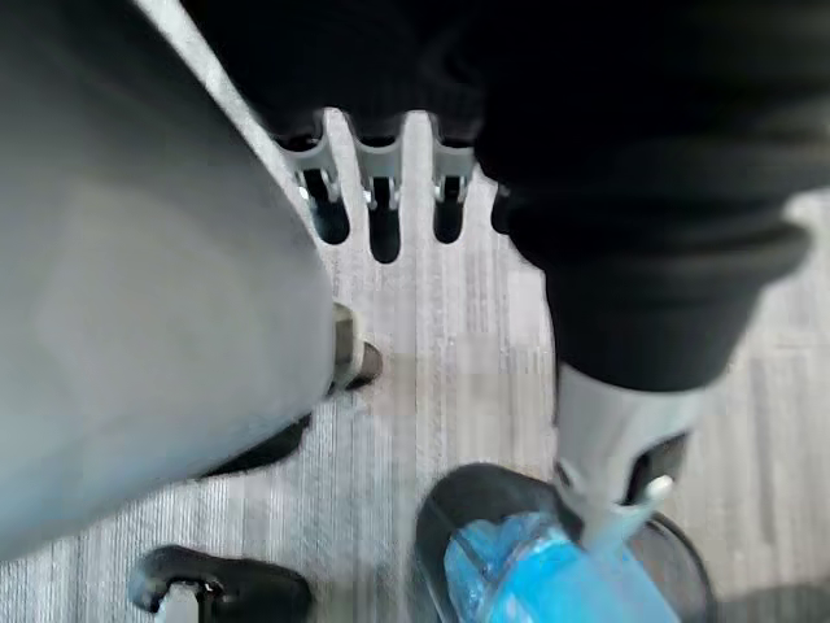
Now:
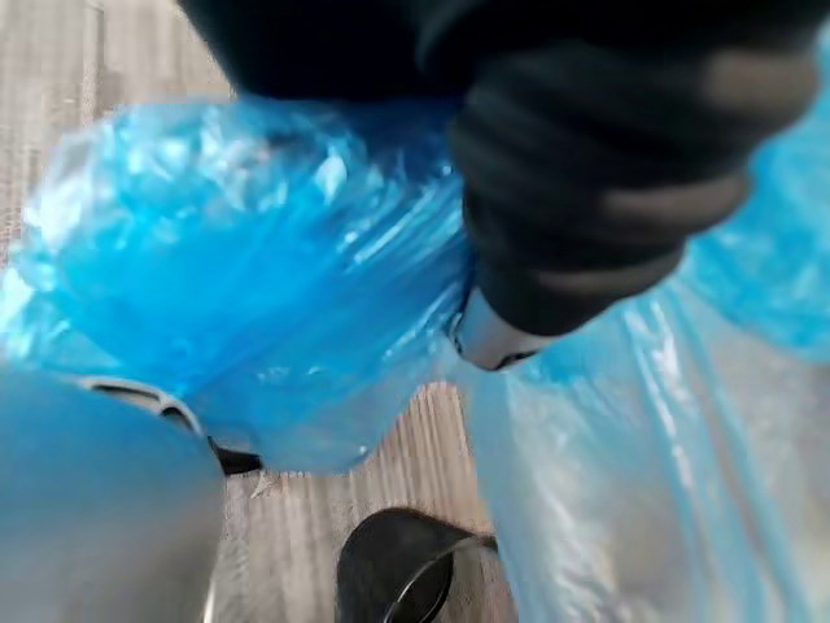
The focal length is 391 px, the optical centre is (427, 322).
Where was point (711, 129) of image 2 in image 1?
on the gripper
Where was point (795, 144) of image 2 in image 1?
out of view
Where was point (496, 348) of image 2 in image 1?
on the gripper
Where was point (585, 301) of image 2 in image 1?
on the gripper
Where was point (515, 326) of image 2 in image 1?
on the gripper
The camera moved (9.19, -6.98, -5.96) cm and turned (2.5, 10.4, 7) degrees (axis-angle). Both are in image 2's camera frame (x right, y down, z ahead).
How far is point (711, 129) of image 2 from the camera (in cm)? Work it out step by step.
In image 1: it moves with the camera, so can't triangulate
Depth by eye ≈ 4.0 cm
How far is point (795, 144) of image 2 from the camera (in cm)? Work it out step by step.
In image 1: out of view, so can't triangulate
Depth by eye ≈ 16.0 cm
